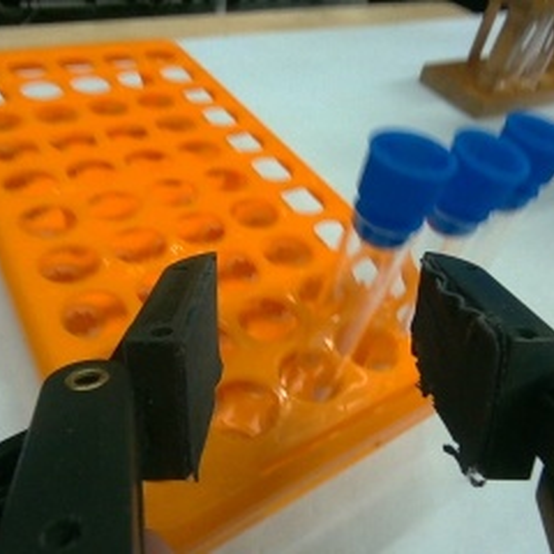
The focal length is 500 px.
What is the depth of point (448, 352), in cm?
8.6
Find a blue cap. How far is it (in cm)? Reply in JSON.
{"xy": [409, 167], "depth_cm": 8.9}
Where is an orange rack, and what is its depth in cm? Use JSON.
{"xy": [130, 174], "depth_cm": 19.2}
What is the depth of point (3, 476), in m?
0.067
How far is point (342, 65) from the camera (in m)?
0.417
